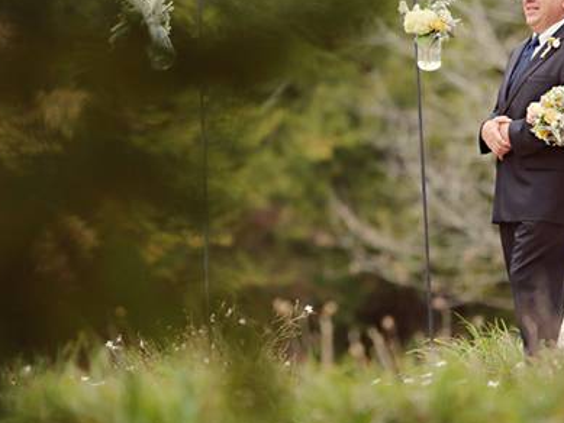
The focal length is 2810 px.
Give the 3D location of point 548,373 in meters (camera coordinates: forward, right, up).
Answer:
(9.65, 0.92, -0.55)

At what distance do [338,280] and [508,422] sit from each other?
2559cm

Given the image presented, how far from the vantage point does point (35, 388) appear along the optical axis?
14.3 feet

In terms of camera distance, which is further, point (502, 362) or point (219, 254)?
point (219, 254)

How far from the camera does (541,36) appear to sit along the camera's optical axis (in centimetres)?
1299

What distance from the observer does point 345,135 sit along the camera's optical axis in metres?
32.8

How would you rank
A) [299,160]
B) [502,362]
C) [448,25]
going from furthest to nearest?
[299,160] > [448,25] > [502,362]

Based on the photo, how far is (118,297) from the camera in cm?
338

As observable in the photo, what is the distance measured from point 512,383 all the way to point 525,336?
2.57 meters

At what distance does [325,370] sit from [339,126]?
23280 millimetres

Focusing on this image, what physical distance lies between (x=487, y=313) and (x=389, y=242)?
175 inches

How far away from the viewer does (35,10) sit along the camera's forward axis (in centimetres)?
337

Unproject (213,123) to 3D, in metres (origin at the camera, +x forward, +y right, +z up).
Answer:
(3.33, -0.08, 0.10)

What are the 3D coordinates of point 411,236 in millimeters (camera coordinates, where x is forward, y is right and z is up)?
(30252, 1388, -273)

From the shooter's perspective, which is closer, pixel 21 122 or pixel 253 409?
pixel 21 122

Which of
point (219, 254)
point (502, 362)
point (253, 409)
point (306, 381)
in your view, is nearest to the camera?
point (253, 409)

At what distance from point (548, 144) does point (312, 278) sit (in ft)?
62.2

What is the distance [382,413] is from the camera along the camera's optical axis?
8.30 meters

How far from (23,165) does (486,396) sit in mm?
5510

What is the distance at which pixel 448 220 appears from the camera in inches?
1119

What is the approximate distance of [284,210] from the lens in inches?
1192

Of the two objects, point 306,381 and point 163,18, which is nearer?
point 163,18

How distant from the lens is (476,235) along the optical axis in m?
28.2
